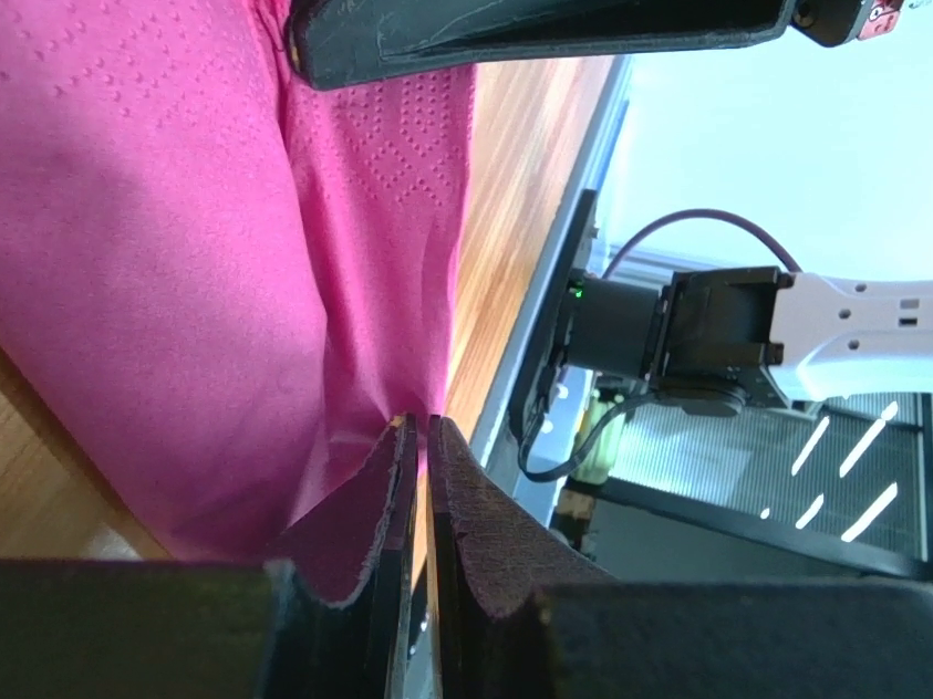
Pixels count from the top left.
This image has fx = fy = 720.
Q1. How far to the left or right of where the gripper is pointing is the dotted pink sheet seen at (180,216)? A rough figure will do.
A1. Something like 3cm left.

